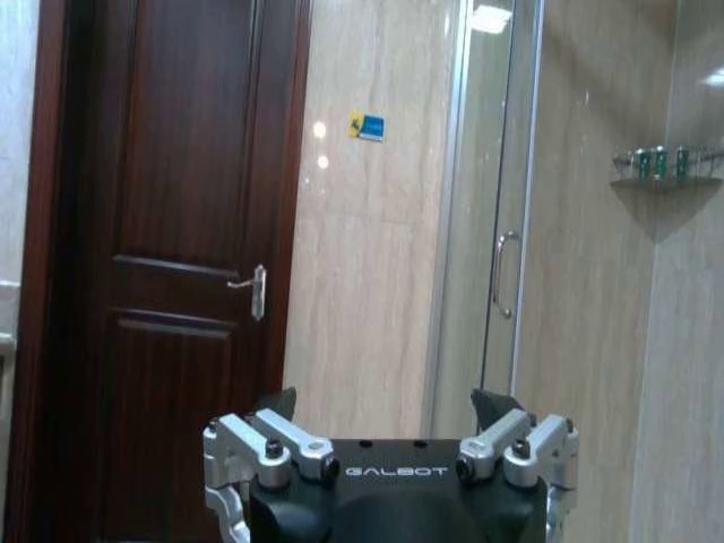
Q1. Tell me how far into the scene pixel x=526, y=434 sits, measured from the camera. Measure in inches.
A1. 5.7 in.

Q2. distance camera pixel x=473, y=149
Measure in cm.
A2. 130.0 cm.

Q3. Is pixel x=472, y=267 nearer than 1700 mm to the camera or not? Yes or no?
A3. Yes.

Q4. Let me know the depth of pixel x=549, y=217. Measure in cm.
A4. 136.6 cm.

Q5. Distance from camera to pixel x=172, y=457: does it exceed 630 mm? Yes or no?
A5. Yes.

